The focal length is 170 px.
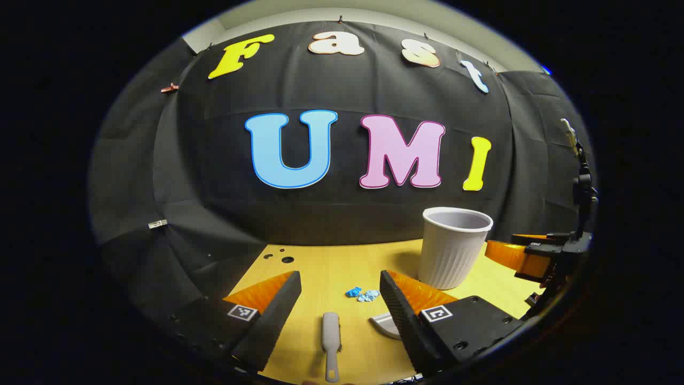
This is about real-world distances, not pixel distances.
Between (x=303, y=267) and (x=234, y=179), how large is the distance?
1.535 ft

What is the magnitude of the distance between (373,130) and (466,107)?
1.586ft

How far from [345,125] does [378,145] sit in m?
0.140

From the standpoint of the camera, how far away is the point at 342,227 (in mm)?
693

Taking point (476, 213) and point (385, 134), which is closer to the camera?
point (476, 213)

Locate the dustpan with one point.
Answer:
(386, 324)

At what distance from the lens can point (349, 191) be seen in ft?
2.097

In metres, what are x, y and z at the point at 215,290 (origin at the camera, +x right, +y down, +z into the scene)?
(-0.448, 0.378, 0.389)

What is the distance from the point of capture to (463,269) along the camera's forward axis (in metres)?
0.350

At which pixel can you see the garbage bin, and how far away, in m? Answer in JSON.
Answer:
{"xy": [454, 247], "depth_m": 0.346}

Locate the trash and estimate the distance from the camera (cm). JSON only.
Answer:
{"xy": [367, 297], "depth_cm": 40.6}

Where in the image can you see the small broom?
(331,342)

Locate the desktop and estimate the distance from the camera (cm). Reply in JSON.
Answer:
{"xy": [320, 267], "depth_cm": 59.3}

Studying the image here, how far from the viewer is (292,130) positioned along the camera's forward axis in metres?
0.539

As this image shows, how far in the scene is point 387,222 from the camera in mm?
698

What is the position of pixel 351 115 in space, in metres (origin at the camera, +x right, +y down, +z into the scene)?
(0.034, -0.321, 0.541)

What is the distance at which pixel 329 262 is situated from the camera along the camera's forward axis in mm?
629

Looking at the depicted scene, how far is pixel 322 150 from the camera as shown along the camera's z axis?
0.568m

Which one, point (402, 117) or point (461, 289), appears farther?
point (402, 117)

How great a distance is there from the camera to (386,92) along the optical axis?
512 mm

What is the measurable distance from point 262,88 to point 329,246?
0.814 meters
